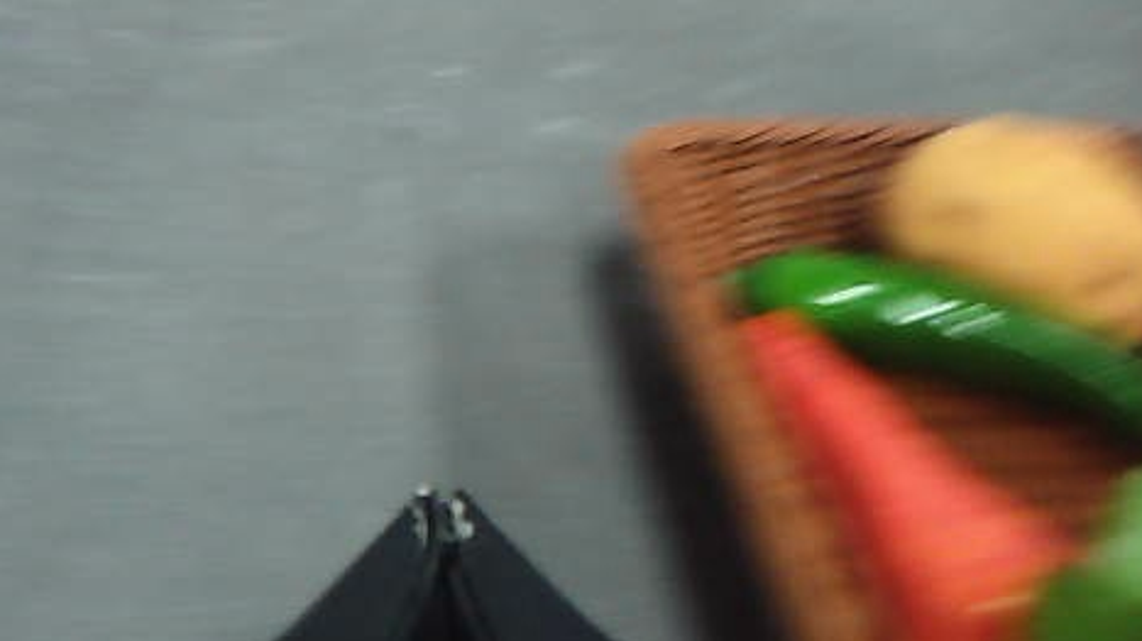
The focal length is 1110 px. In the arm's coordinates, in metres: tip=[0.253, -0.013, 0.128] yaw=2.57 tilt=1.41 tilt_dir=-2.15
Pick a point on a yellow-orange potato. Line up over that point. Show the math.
Yellow-orange potato: pixel (1047, 216)
Where the gripper would land: below the image
Offset right in the image ≈ 0.178 m
Offset up in the image ≈ 0.192 m
Image right, in the arm's axes = (cos(yaw), sin(yaw)) = (cos(2.57), sin(2.57)) = (-0.841, 0.541)
Image up, in the arm's axes = (-sin(yaw), cos(yaw)) = (-0.541, -0.841)
Move = offset right * image right + offset up * image up = 0.178 * (-0.841, 0.541) + 0.192 * (-0.541, -0.841) = (-0.254, -0.065) m
New position = tip + move = (0.253, -0.013) + (-0.254, -0.065) = (-0.001, -0.078) m
Distance to move = sqrt((-0.254)^2 + (-0.065)^2) = 0.262 m
Lined up to begin with (within 0.02 m)? 0.262 >= 0.02, so no
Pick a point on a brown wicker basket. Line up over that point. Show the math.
Brown wicker basket: pixel (739, 429)
Where the gripper would land: below the image
Offset right in the image ≈ 0.072 m
Offset up in the image ≈ 0.101 m
Image right, in the arm's axes = (cos(yaw), sin(yaw)) = (cos(2.57), sin(2.57)) = (-0.841, 0.541)
Image up, in the arm's axes = (-sin(yaw), cos(yaw)) = (-0.541, -0.841)
Move = offset right * image right + offset up * image up = 0.072 * (-0.841, 0.541) + 0.101 * (-0.541, -0.841) = (-0.115, -0.046) m
New position = tip + move = (0.253, -0.013) + (-0.115, -0.046) = (0.138, -0.059) m
Distance to move = sqrt((-0.115)^2 + (-0.046)^2) = 0.124 m
Lined up to begin with (within 0.02 m)? 0.124 >= 0.02, so no
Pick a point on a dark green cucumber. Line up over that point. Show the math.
Dark green cucumber: pixel (962, 333)
Where the gripper would land: below the image
Offset right in the image ≈ 0.157 m
Offset up in the image ≈ 0.176 m
Image right, in the arm's axes = (cos(yaw), sin(yaw)) = (cos(2.57), sin(2.57)) = (-0.841, 0.541)
Image up, in the arm's axes = (-sin(yaw), cos(yaw)) = (-0.541, -0.841)
Move = offset right * image right + offset up * image up = 0.157 * (-0.841, 0.541) + 0.176 * (-0.541, -0.841) = (-0.227, -0.063) m
New position = tip + move = (0.253, -0.013) + (-0.227, -0.063) = (0.026, -0.076) m
Distance to move = sqrt((-0.227)^2 + (-0.063)^2) = 0.236 m
Lined up to begin with (within 0.02 m)? 0.236 >= 0.02, so no
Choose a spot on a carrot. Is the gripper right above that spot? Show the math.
Carrot: pixel (901, 500)
Where the gripper would land: below the image
Offset right in the image ≈ 0.111 m
Offset up in the image ≈ 0.097 m
Image right, in the arm's axes = (cos(yaw), sin(yaw)) = (cos(2.57), sin(2.57)) = (-0.841, 0.541)
Image up, in the arm's axes = (-sin(yaw), cos(yaw)) = (-0.541, -0.841)
Move = offset right * image right + offset up * image up = 0.111 * (-0.841, 0.541) + 0.097 * (-0.541, -0.841) = (-0.146, -0.022) m
New position = tip + move = (0.253, -0.013) + (-0.146, -0.022) = (0.107, -0.035) m
Distance to move = sqrt((-0.146)^2 + (-0.022)^2) = 0.148 m
Lined up (within 0.02 m)? 0.148 >= 0.02, so no
